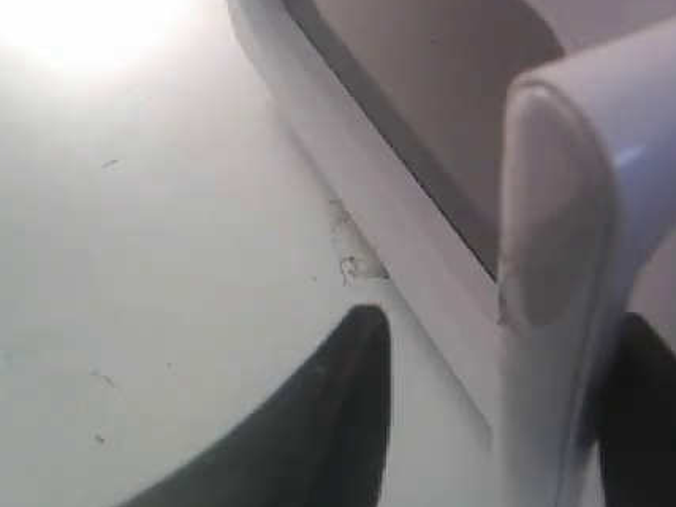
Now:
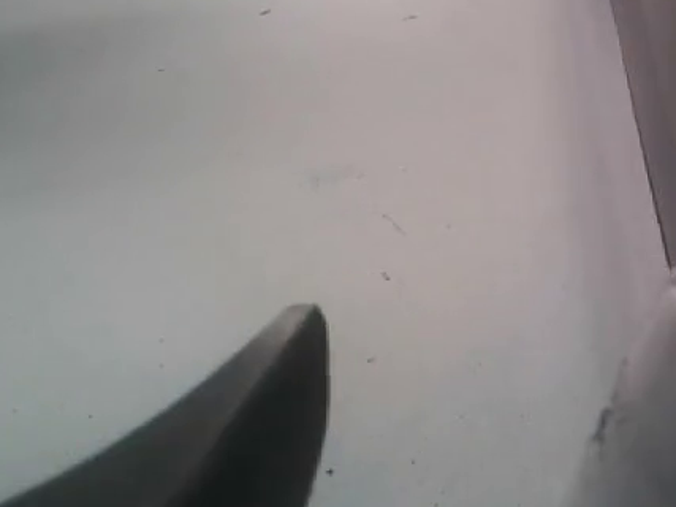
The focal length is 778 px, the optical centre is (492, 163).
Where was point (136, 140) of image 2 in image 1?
out of view
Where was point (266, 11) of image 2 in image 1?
out of view
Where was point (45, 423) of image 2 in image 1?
out of view
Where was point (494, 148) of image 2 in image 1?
[175, 238]
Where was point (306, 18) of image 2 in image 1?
out of view
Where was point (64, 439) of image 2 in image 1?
out of view
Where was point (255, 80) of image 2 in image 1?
out of view
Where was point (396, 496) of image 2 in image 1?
out of view
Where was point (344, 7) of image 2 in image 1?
out of view
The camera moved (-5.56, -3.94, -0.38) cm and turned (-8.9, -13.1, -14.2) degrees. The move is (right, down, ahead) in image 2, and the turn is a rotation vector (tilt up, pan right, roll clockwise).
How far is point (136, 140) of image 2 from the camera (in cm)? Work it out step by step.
Match in image 1: out of view, so can't triangulate
Estimated depth ≈ 37.7 cm
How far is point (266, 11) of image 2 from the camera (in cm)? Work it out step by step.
Match in image 1: out of view, so can't triangulate
Estimated depth ≈ 42.1 cm
